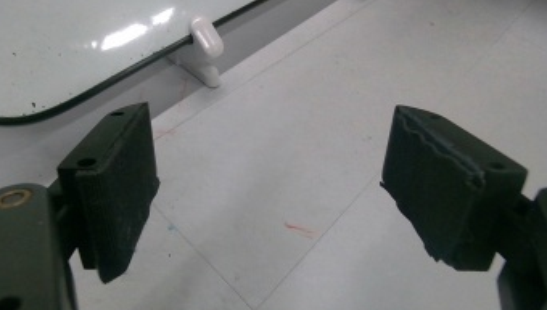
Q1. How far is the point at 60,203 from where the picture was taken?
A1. 7.7 centimetres

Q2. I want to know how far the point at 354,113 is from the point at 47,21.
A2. 16.5 centimetres

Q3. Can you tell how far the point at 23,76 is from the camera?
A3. 13.2 centimetres

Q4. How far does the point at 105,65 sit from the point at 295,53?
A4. 12.7 centimetres

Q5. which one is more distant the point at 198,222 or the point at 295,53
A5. The point at 295,53

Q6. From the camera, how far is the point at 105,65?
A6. 15.2 centimetres

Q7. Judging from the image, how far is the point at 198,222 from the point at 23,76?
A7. 9.3 centimetres

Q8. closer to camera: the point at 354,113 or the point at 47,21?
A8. The point at 47,21

